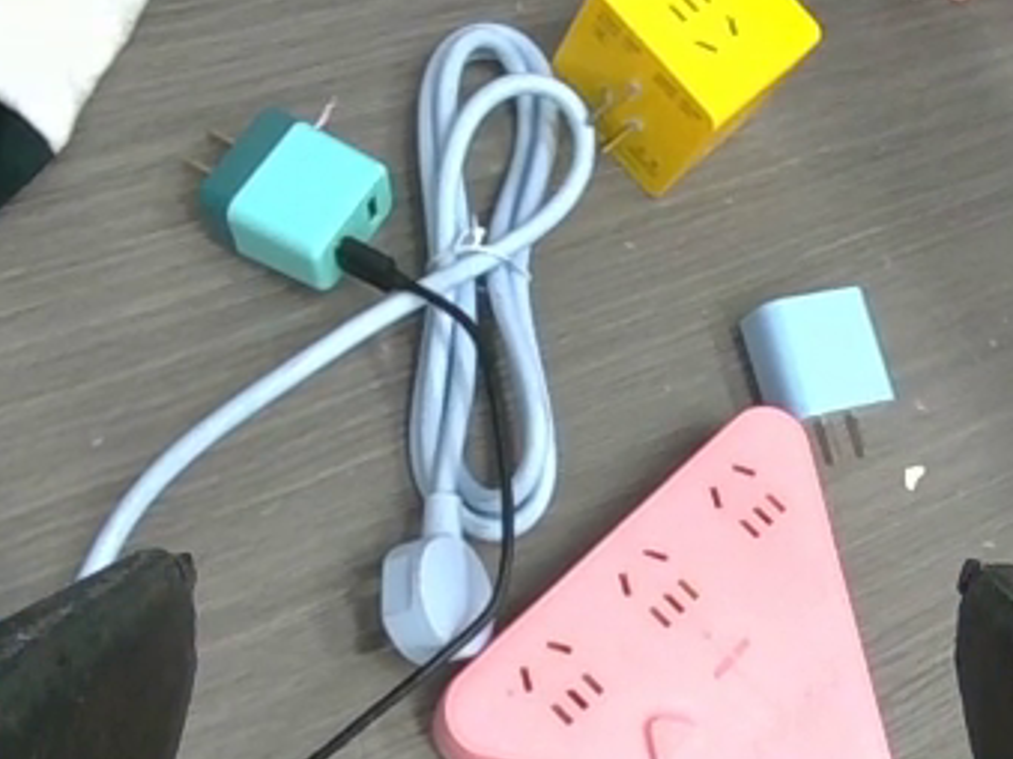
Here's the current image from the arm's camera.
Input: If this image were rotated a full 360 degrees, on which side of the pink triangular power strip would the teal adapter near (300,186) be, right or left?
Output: Left
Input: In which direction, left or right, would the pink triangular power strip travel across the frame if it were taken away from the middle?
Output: Right
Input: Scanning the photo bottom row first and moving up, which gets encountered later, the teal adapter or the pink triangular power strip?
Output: The teal adapter
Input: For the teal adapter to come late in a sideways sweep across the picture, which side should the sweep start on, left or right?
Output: Right
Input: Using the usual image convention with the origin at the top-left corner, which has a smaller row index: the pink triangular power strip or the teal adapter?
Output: The teal adapter
